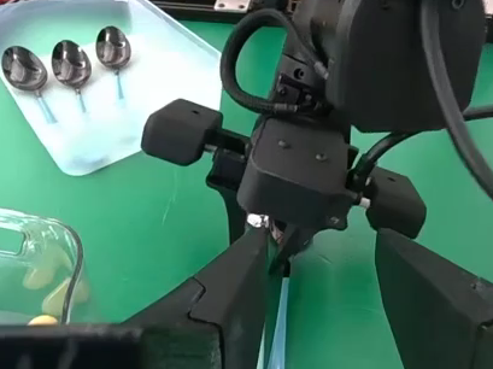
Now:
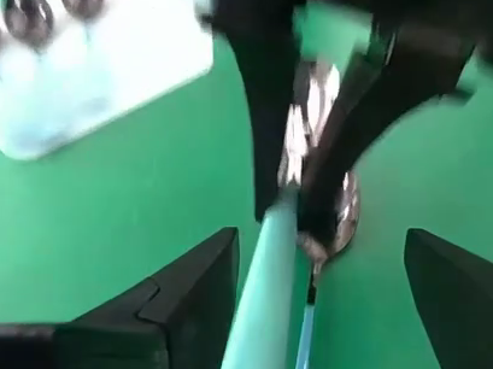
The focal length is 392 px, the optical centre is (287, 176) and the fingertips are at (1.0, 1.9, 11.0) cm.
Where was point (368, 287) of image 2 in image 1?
[324, 272]
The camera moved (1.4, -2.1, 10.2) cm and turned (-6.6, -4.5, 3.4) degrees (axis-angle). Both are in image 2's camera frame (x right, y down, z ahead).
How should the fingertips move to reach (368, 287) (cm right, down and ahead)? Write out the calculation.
Match in image 1: (324, 272)
Lens distortion: small
With the camera's turn undone = (324, 272) rotated by (6.6, 4.5, -3.4) degrees = (359, 223)
Shift in y = 223 - 287 = -64 px
Pixels from centre = 223 - 176 = 47 px
Depth = (focal length * move down - pixels from centre * move ahead) / shift = (392 * (-2.1) - 47 * 10.2) / (-64) = (-823.2 - 479.4) / (-64) = -1302.6 / (-64) = 20.4 cm
Right of the camera = (x - centre x) * depth / focal length = (368 - 287) * 20.4 / 392 = 4.2 cm
Down from the camera = (y - centre y) * depth / focal length = (287 - 176) * 20.4 / 392 = 5.8 cm
From the fingertips = (right, down, depth) - fingertips = (4.2, 5.8, 20.4) - (1.0, 1.9, 11.0) = (3.2, 3.9, 9.4) cm
Between the fingers? no
